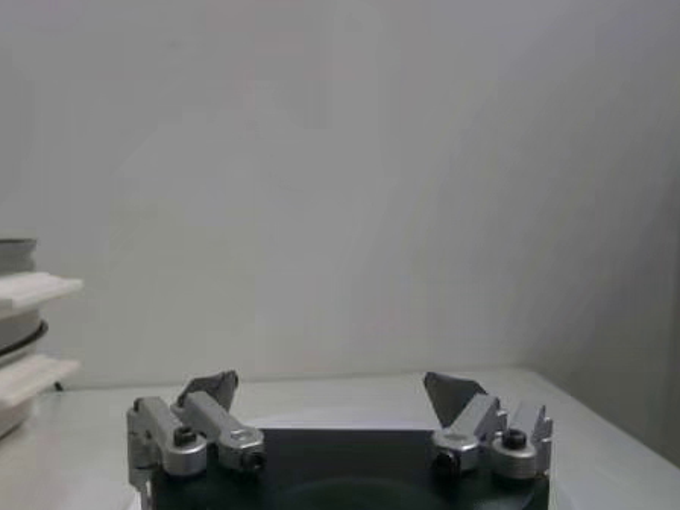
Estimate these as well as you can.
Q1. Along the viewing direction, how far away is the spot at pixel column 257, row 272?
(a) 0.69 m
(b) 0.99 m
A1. (a)

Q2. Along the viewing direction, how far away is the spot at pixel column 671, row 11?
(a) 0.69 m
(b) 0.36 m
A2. (a)

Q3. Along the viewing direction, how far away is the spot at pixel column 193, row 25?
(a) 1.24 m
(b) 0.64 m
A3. (b)

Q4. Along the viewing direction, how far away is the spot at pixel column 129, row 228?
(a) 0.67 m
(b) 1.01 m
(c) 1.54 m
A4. (a)

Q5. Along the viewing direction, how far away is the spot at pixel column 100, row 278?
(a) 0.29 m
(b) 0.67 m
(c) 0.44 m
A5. (b)

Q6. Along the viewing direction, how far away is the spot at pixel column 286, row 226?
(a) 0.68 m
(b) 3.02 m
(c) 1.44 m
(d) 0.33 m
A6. (a)

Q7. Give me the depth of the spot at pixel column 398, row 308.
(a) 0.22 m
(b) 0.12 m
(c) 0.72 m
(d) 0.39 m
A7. (c)

